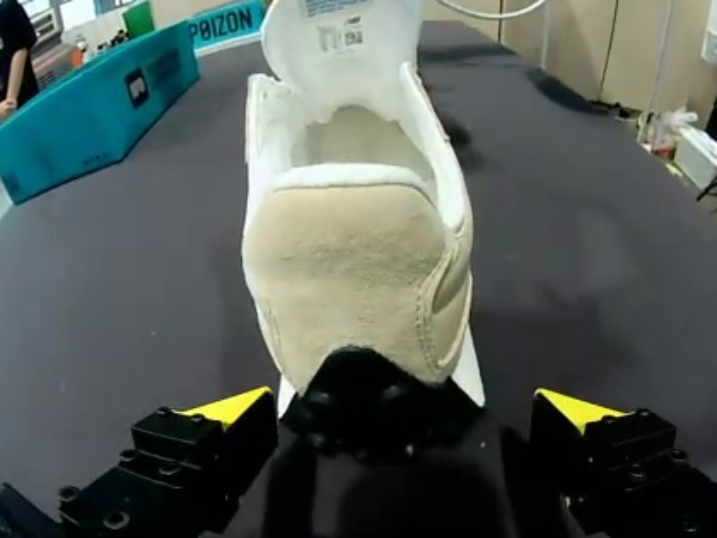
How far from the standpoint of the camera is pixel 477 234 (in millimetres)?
228

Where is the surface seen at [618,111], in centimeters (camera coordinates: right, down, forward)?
(181.8, -112.7, 189.4)

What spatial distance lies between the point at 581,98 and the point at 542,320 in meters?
0.39

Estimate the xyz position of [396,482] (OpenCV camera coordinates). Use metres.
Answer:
(0.014, 0.091, 0.135)

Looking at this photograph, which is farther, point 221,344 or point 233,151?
point 233,151

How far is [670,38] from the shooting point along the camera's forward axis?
4.367ft

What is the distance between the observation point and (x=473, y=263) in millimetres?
211

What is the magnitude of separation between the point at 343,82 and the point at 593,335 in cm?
19.8

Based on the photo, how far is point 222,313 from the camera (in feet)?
0.69

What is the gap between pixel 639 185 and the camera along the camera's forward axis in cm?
24.8

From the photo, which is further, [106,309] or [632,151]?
[632,151]

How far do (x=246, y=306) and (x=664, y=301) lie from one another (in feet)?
0.86

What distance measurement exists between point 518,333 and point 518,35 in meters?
2.24

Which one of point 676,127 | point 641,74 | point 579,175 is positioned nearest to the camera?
point 579,175

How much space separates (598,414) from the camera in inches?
2.95

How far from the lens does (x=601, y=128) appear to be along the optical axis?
1.053 ft

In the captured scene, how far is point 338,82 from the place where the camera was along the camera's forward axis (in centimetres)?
18.3

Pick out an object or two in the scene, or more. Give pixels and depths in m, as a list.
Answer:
- tongue (343, 11): 0.142 m
